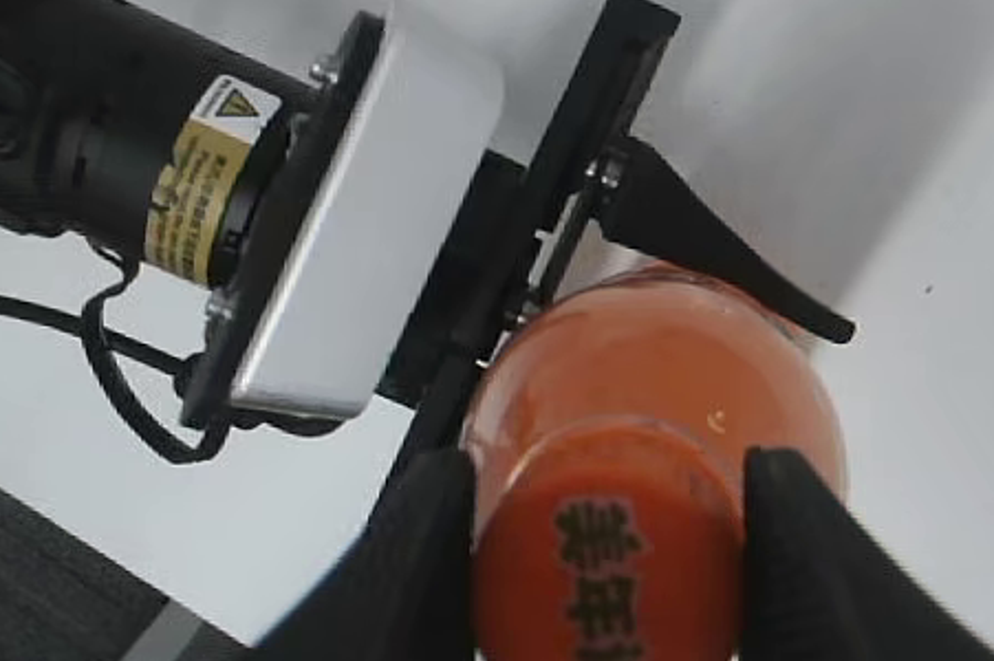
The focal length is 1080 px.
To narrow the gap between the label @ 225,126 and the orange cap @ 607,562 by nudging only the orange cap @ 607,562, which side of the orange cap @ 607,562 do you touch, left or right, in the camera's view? Right
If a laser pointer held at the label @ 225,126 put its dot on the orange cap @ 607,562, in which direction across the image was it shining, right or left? Right
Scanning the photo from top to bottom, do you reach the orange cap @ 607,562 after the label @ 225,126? Yes
